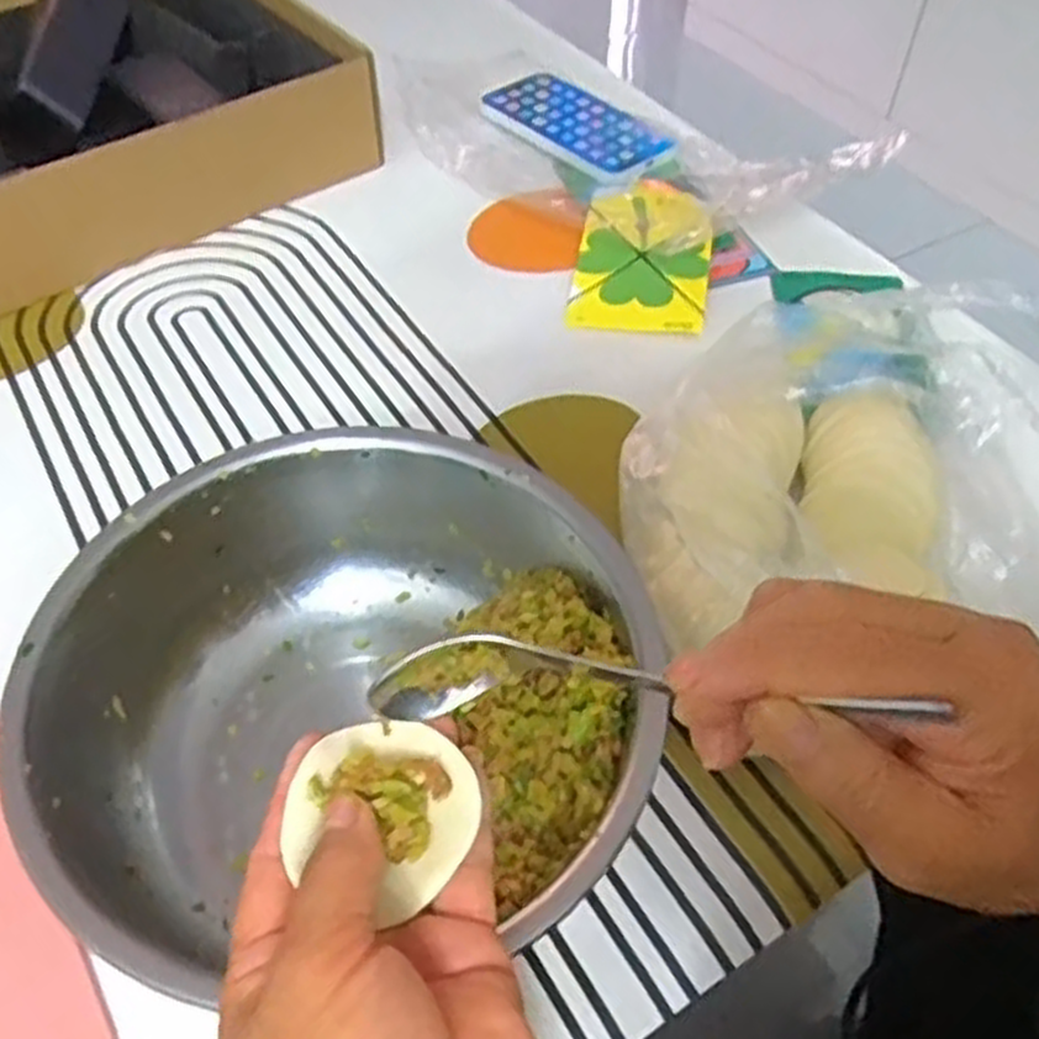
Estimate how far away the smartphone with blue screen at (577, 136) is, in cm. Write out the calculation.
Edge pixels: (499, 86), (649, 169)
True span: about 12.9 cm
Span in the image = sqrt((649 - 499)^2 + (169 - 86)^2) = 171 px
Focal length: about 950 px
Depth = focal length * true span / span in the image = 950 * 12.9 / 171 = 71.7 cm
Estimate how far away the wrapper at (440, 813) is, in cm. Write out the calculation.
Edge pixels: (380, 721), (380, 929)
True span: about 5.8 cm
Span in the image = 929 - 721 = 208 px
Depth = focal length * true span / span in the image = 950 * 5.8 / 208 = 26.5 cm
